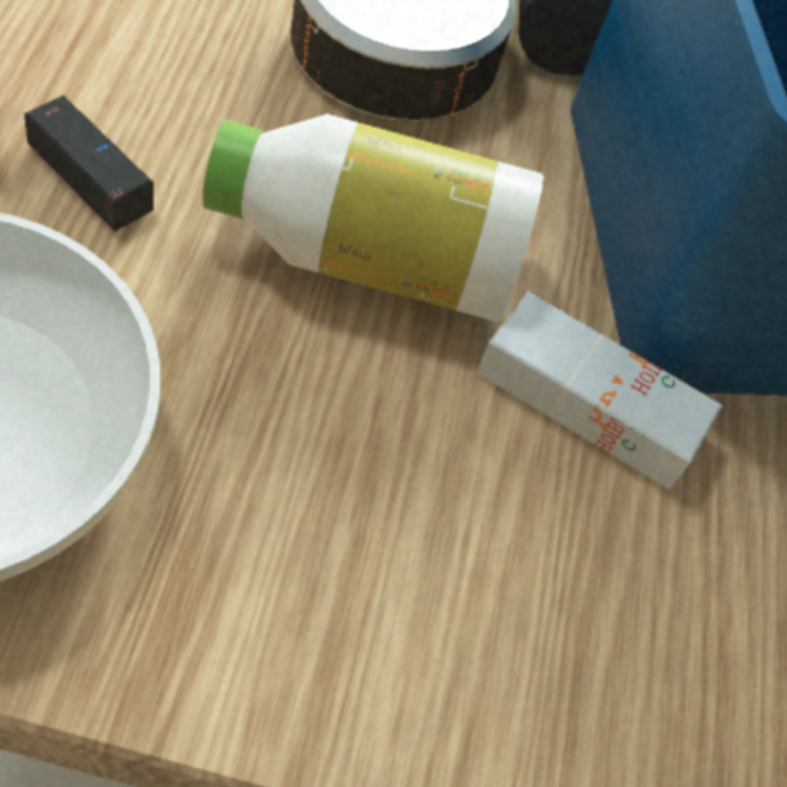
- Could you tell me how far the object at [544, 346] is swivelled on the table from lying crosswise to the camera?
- 32°
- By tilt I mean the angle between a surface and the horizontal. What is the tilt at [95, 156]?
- 0°
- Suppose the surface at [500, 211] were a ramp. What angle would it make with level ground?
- 21°
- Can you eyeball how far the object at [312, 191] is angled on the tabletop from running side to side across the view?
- 12°
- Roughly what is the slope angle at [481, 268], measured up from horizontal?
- 65°
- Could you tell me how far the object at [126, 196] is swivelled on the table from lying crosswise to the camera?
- 46°
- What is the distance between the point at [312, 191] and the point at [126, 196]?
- 0.068 m
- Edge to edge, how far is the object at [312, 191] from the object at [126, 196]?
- 0.020 m
